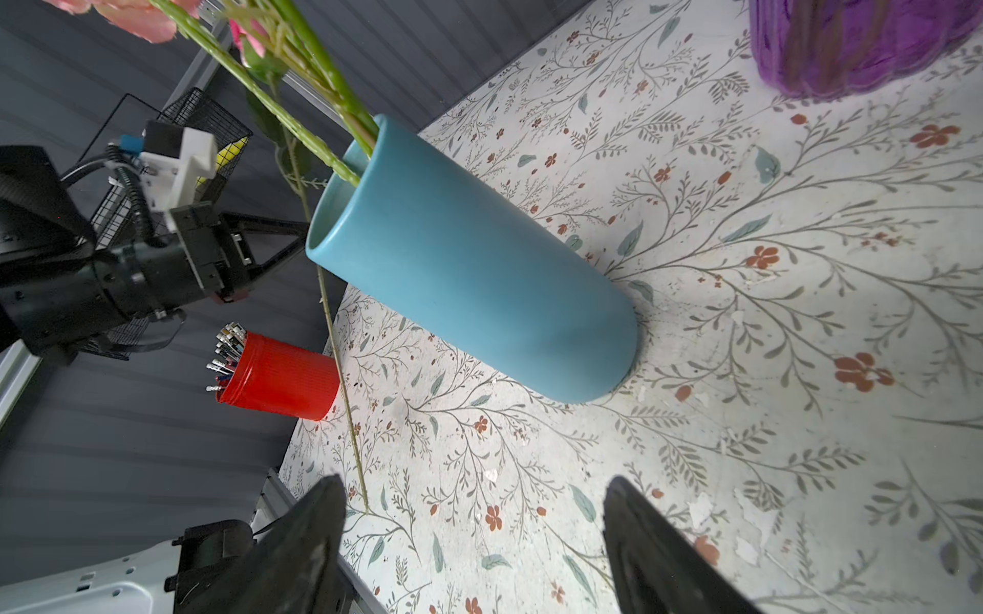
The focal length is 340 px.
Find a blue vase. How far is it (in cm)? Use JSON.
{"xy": [421, 235], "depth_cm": 14.5}
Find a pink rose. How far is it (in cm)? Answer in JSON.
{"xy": [155, 22], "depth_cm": 18.4}
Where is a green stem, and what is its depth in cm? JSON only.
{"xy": [189, 26], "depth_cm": 14.5}
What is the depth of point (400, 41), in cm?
63.8
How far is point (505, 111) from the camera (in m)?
0.526
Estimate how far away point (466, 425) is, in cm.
34.8
